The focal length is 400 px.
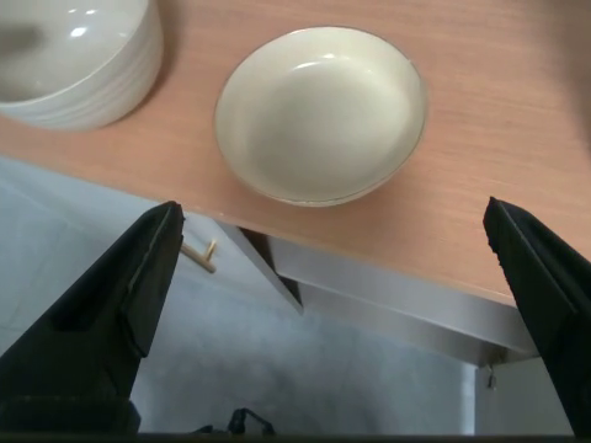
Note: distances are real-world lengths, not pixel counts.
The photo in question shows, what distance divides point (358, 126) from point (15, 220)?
64.1 cm

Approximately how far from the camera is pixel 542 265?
0.091m

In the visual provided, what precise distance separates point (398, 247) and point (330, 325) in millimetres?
769

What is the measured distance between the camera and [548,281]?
87 mm

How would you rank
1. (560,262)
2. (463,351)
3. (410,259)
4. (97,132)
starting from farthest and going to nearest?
(463,351) → (97,132) → (410,259) → (560,262)

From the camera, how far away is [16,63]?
32.6 cm

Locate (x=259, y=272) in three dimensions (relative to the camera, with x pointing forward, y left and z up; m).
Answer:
(0.589, 0.053, -0.075)

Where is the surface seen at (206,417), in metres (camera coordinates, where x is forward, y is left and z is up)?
(1.010, 0.223, -0.492)

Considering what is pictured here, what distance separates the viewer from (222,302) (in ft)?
3.499

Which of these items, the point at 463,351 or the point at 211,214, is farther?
the point at 463,351

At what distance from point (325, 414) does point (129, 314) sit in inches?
38.39

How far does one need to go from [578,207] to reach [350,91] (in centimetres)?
17.5

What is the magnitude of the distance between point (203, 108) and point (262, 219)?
0.117 metres

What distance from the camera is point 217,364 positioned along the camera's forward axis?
3.383 feet

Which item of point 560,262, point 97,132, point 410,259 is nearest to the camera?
point 560,262

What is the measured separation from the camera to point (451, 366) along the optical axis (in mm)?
910

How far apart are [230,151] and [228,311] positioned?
0.829 meters

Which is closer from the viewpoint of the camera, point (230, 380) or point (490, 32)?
point (490, 32)

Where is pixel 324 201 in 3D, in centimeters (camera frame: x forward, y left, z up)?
(24.7, -1.8, 1.2)

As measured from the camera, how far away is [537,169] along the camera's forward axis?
10.18 inches

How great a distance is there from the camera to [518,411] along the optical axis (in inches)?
24.34

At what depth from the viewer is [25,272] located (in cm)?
72.6
